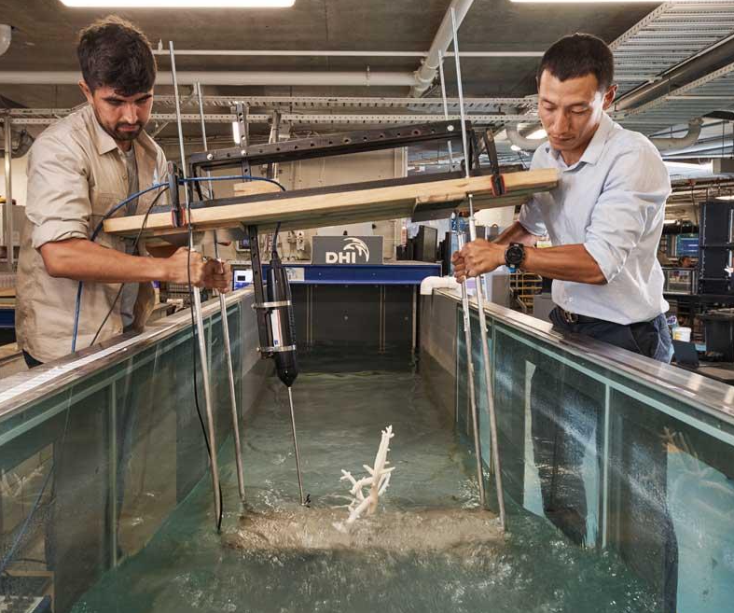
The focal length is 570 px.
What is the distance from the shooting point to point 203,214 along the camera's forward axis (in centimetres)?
134

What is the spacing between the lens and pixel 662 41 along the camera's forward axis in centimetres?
435

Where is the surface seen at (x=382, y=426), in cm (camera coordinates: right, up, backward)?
(9, -71, -336)

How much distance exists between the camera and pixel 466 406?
2.96 m

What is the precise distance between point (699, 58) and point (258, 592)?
5.61m

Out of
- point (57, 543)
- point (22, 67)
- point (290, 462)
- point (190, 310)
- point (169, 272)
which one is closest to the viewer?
point (57, 543)

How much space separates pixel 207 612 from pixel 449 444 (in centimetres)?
191

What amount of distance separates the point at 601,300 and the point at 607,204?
293 mm

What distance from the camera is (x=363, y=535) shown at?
5.16ft

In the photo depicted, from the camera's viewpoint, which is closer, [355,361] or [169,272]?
[169,272]

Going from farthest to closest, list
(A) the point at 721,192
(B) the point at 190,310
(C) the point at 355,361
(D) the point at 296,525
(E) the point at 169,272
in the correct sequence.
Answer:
(A) the point at 721,192
(C) the point at 355,361
(B) the point at 190,310
(D) the point at 296,525
(E) the point at 169,272

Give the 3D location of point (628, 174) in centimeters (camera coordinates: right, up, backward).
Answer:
(63, 32, -139)

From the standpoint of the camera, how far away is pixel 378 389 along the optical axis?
13.9 ft

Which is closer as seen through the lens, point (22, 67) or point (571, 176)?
point (571, 176)

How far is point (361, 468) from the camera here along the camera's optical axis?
264 centimetres

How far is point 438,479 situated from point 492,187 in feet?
5.19

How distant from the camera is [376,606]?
1339 millimetres

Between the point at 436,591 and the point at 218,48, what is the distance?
5721mm

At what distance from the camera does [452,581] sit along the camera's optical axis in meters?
1.41

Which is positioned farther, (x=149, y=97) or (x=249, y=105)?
(x=249, y=105)

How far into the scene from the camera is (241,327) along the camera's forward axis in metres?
3.32

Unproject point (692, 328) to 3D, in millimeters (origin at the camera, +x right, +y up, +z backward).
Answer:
(4403, -302, -7810)

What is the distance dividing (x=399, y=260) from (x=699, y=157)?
7156 millimetres
